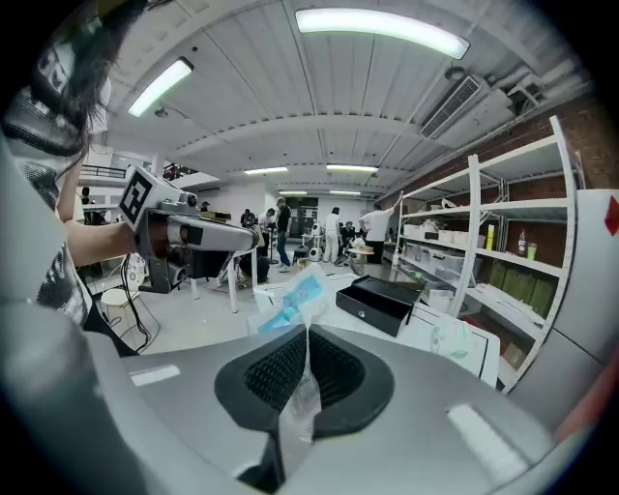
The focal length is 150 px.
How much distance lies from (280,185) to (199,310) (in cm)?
494.6

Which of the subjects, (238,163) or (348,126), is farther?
(238,163)

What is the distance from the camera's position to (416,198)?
2.701m

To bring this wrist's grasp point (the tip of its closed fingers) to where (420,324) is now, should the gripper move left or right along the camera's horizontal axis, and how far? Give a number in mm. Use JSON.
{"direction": "right", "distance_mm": 381}

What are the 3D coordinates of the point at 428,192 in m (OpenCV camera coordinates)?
(2.205, -1.055, 2.129)

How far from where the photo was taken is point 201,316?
1.435 m

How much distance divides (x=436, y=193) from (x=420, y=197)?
1.609ft

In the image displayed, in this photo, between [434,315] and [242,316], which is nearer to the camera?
[434,315]

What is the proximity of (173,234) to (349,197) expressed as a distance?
18.596ft

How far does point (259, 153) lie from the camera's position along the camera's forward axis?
10.588ft

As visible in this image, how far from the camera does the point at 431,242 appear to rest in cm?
175.2

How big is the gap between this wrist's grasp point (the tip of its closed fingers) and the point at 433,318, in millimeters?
581

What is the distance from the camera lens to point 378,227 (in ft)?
8.756

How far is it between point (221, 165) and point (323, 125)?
345.7 cm

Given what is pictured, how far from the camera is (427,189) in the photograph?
78.26 inches

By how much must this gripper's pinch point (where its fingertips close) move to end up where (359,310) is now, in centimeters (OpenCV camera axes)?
(16.9, 14.1, 32.8)

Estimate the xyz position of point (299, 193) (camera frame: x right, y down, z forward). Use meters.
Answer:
(-0.343, -2.111, 5.236)

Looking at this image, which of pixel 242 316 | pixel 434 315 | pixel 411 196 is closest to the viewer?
pixel 434 315

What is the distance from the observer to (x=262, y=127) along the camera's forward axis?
6.778 ft

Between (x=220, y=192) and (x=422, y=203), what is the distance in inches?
258.86

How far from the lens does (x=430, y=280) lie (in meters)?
1.712

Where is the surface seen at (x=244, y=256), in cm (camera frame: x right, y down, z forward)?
(-107.3, 10.6, 232.2)

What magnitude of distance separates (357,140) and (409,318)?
336.3cm

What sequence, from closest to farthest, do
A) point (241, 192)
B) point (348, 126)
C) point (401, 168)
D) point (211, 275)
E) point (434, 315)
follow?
point (211, 275) → point (434, 315) → point (348, 126) → point (401, 168) → point (241, 192)

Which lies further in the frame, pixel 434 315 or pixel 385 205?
pixel 385 205

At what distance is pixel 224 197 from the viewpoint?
4.934m

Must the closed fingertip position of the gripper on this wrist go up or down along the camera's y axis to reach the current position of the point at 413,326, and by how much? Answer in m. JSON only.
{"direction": "down", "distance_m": 0.195}
